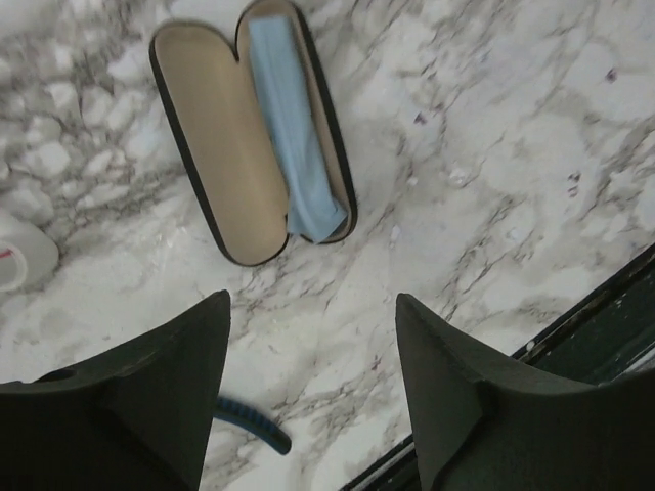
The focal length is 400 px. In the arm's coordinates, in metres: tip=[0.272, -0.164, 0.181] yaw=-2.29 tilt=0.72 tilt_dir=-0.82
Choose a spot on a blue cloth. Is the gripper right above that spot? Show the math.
Blue cloth: pixel (317, 214)
Spot straight below the gripper: (303, 241)
Error right in the picture ~ 0.009 m
Error up in the picture ~ 0.024 m
Picture right, in the arm's axes = (cos(yaw), sin(yaw)) = (cos(-2.29), sin(-2.29)) = (-0.659, -0.752)
Picture up, in the arm's axes = (-sin(yaw), cos(yaw)) = (0.752, -0.659)
Move = error right * picture right + error up * picture up = 0.009 * (-0.659, -0.752) + 0.024 * (0.752, -0.659) = (0.012, -0.023) m
New position = tip + move = (0.272, -0.164) + (0.012, -0.023) = (0.284, -0.187) m
Length of the move = sqrt(0.012**2 + (-0.023)**2) = 0.026 m
Lined up (within 0.02 m)? 0.026 >= 0.02, so no
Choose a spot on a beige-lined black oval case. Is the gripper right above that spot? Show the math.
Beige-lined black oval case: pixel (203, 76)
Spot straight below the gripper: (303, 241)
Error right in the picture ~ -0.066 m
Error up in the picture ~ 0.115 m
Picture right, in the arm's axes = (cos(yaw), sin(yaw)) = (cos(-2.29), sin(-2.29)) = (-0.659, -0.752)
Picture up, in the arm's axes = (-sin(yaw), cos(yaw)) = (0.752, -0.659)
Move = error right * picture right + error up * picture up = -0.066 * (-0.659, -0.752) + 0.115 * (0.752, -0.659) = (0.130, -0.026) m
New position = tip + move = (0.272, -0.164) + (0.130, -0.026) = (0.402, -0.190) m
Length of the move = sqrt(0.130**2 + (-0.026)**2) = 0.133 m
Lined up (within 0.02 m)? 0.133 >= 0.02, so no
